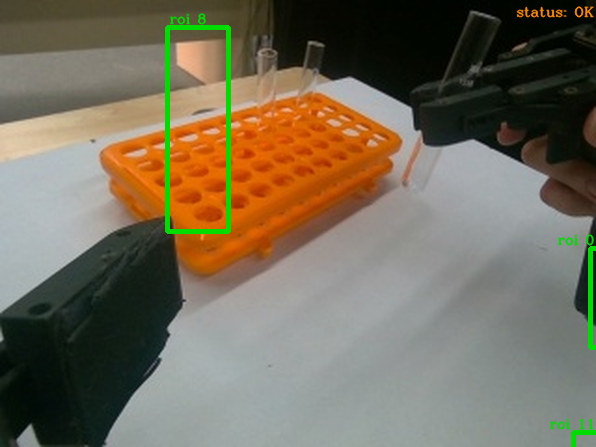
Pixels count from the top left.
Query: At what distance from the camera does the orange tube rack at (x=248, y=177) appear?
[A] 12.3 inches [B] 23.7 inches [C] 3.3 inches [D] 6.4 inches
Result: A
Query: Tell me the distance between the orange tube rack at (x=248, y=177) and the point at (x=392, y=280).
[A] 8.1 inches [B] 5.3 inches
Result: B
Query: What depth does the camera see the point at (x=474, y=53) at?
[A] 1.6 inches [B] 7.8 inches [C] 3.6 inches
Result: B
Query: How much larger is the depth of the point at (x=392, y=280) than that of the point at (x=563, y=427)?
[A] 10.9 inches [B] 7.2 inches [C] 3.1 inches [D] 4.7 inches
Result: C
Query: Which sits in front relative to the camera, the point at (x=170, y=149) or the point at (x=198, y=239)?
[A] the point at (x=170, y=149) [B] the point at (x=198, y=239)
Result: B
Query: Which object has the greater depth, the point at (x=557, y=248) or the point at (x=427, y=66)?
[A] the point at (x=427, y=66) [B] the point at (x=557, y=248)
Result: A
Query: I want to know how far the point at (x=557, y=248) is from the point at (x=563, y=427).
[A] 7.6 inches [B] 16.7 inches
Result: A
